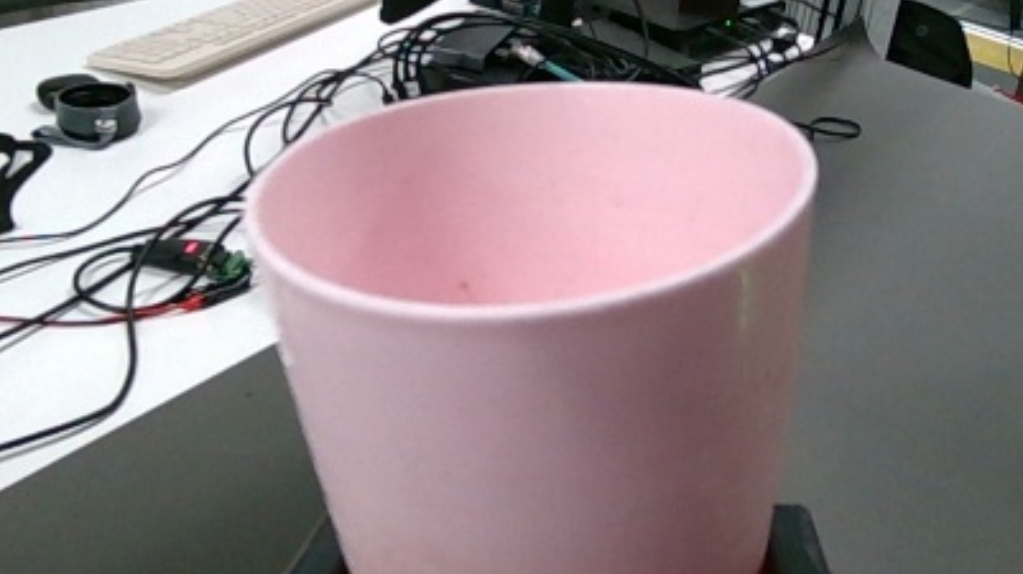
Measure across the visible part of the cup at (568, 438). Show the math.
True span ≈ 5.4 cm
Endpoints: (307, 438), (781, 438)
Span in pixels = 781 - 307 = 474 px
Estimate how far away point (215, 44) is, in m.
1.148
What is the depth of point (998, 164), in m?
1.131
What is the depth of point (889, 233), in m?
0.965
